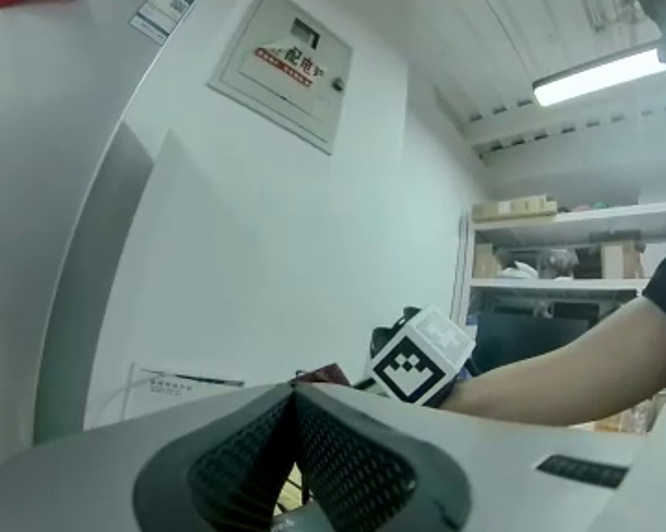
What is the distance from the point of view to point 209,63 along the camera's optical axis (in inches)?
25.25

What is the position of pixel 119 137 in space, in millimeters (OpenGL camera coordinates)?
(-516, 310, -520)

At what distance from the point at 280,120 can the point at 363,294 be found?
68.0cm

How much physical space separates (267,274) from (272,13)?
3.070 ft

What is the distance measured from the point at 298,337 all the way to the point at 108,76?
0.804 metres

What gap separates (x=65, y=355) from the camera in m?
0.464

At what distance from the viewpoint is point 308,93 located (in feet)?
2.850

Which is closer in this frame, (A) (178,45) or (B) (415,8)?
(A) (178,45)

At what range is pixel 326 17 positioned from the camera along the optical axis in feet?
3.044

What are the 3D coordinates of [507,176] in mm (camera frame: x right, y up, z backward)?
(1708, 830, -2441)

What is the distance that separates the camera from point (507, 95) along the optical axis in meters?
1.886

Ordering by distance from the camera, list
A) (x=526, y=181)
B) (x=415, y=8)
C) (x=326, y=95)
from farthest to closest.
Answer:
(x=526, y=181), (x=415, y=8), (x=326, y=95)

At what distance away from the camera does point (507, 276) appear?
71.68 inches

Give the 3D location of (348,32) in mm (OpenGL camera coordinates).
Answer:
(99, 1041, -1014)

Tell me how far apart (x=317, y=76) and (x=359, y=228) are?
0.593 metres

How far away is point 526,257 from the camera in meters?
2.176

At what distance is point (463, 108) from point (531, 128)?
1.977 feet

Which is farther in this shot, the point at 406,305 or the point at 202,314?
the point at 406,305

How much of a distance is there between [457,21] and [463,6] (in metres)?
0.114

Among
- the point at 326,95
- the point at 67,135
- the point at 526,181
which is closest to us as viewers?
the point at 67,135

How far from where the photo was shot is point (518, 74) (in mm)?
1655

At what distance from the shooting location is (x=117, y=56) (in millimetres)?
260

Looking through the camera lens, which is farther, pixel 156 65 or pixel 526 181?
pixel 526 181
